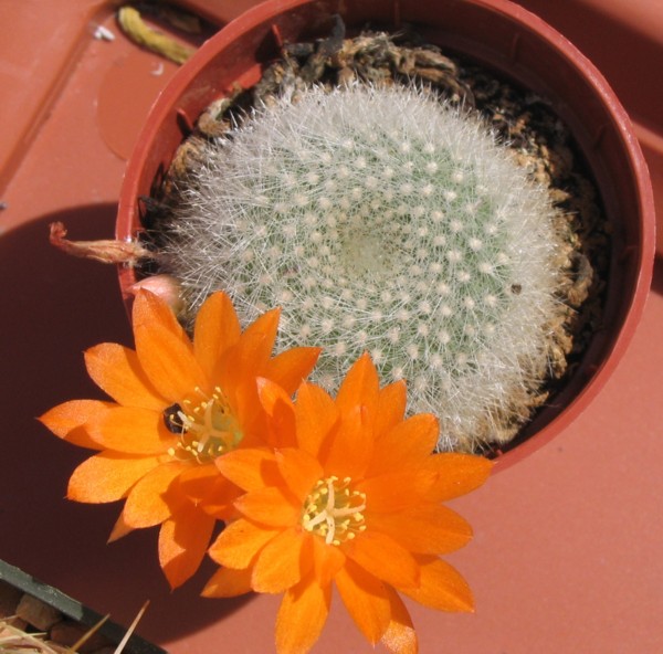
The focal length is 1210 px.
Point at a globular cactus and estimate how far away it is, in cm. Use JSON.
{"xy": [381, 248], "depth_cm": 16.4}
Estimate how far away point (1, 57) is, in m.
0.23
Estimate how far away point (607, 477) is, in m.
0.21
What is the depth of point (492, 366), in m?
0.17
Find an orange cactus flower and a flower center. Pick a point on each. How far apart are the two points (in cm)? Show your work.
Orange cactus flower: at (175, 421), depth ~ 15.9 cm
Flower center: at (203, 428), depth ~ 15.8 cm
Gap in the image plane ~ 0.4 cm
Depth gap = 15.9 - 15.8 = 0.1 cm
Straight-line distance = sqrt(gap in the image plane**2 + depth gap**2) = sqrt(0.4**2 + 0.1**2) = 0.4 cm
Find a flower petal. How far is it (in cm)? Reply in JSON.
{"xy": [165, 349], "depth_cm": 15.5}
